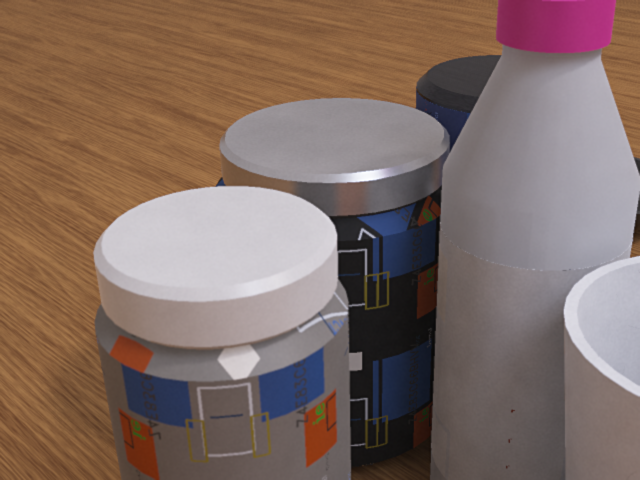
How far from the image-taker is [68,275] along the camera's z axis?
0.445m

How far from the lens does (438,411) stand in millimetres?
279

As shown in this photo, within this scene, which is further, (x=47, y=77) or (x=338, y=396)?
(x=47, y=77)

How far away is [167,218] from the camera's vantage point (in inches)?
7.95

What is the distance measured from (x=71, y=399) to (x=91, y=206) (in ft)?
0.638

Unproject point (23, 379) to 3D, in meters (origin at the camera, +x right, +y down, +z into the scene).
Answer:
(-0.127, 0.060, 0.365)

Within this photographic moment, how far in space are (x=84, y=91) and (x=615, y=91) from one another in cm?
44.5

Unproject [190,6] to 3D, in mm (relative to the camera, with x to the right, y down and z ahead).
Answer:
(-157, -283, 1035)

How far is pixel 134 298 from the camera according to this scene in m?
0.176

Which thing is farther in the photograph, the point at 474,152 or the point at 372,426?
the point at 372,426

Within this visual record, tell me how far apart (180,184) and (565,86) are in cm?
36.2

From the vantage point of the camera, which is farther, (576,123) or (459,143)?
(459,143)

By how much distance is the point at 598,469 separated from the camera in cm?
19.7

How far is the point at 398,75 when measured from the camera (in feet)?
2.465

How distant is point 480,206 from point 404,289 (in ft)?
0.178

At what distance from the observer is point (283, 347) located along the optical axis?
0.183 m

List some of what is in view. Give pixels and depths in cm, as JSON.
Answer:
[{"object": "jar", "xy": [225, 338], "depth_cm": 17.6}]

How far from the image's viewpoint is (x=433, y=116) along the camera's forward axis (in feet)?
1.027
